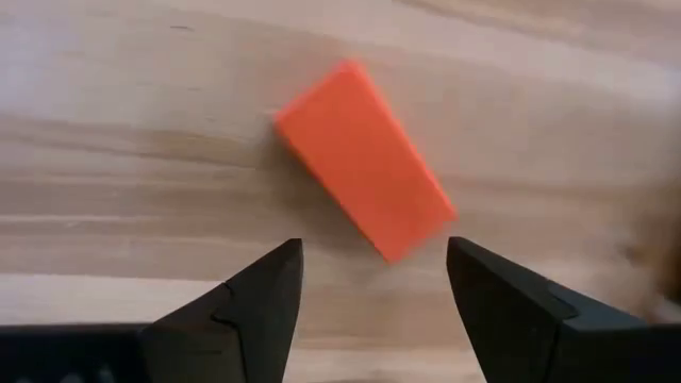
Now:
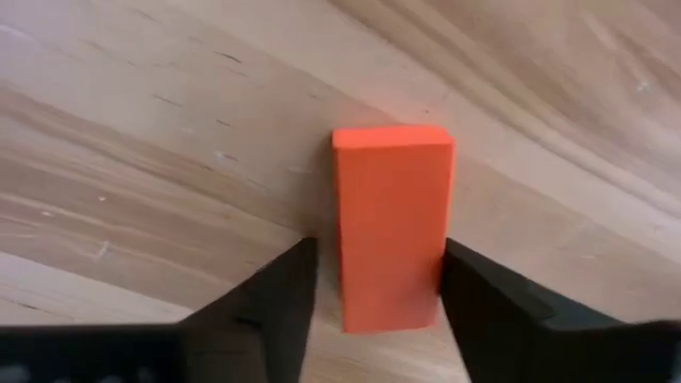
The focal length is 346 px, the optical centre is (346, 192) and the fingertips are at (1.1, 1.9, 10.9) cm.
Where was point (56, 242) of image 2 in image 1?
[86, 249]
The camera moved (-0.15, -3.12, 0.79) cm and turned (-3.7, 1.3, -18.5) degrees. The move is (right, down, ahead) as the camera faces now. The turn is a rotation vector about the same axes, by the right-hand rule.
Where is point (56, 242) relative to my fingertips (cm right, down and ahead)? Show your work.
Same point in image 1: (86, 249)
Lens distortion: small
With the camera's turn undone = (86, 249) rotated by (3.7, -1.3, 18.5) degrees = (73, 140)
Shift in y = 140 - 242 = -102 px
Pixels from centre = 140 - 192 = -52 px
Depth = (focal length * move down - pixels from centre * move ahead) / shift = (346 * (-3.12) - (-52) * 0.79) / (-102) = (-1079.52 - (-41.08)) / (-102) = -1038.44 / (-102) = 10.2 cm
Right of the camera: about -8.7 cm
Down from the camera: about 1.5 cm
From the fingertips = (right, down, depth) - fingertips = (-8.7, 1.5, 10.2) - (1.1, 1.9, 10.9) = (-9.8, -0.4, -0.7) cm
Is that point where the fingertips would close? no
